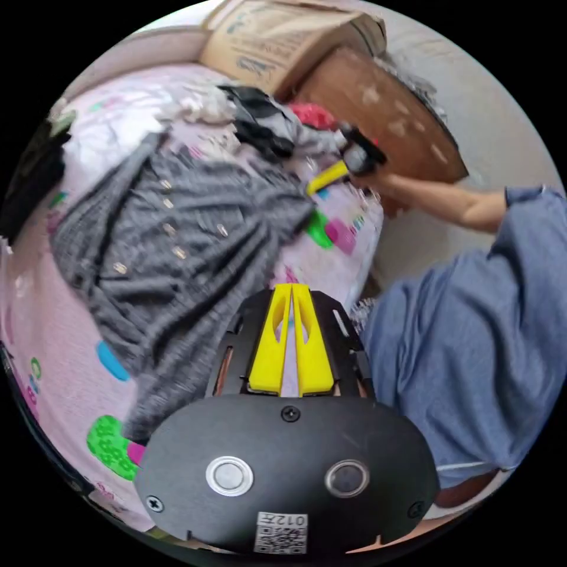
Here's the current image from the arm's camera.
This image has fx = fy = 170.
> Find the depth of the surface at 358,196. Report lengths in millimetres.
562 millimetres.
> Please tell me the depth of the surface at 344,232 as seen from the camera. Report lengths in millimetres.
439 millimetres.
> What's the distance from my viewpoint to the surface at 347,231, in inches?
17.6 inches.
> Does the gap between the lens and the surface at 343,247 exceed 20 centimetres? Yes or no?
Yes.
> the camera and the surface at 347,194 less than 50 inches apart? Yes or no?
Yes.
